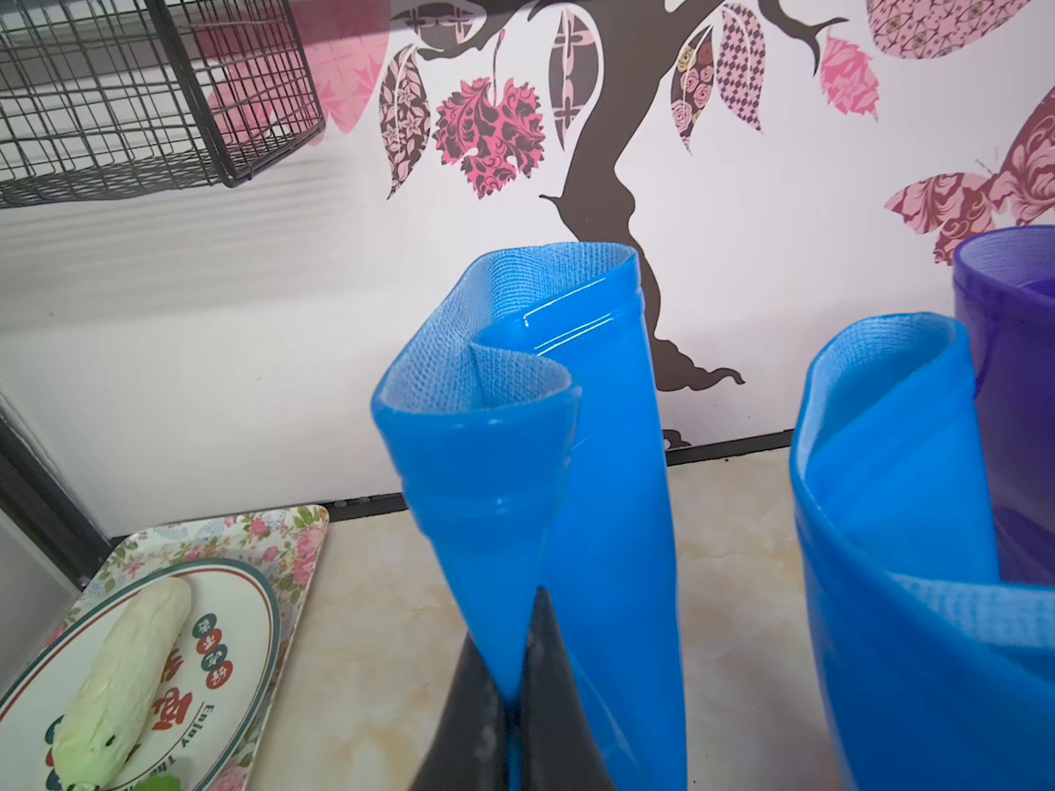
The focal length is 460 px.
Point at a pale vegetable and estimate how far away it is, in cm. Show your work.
Pixel: (102, 723)
Edges: (92, 667), (153, 700)
Apparent span = √((153 - 92)² + (700 - 667)²) = 69 px
True span ≈ 4.6 cm
Depth = focal length × true span / apparent span = 460 × 4.6 / 69 = 30.7 cm
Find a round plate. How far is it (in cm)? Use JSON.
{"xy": [220, 663], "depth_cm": 34.4}
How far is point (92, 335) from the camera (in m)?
0.423
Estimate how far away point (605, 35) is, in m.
0.340
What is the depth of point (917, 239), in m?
0.438
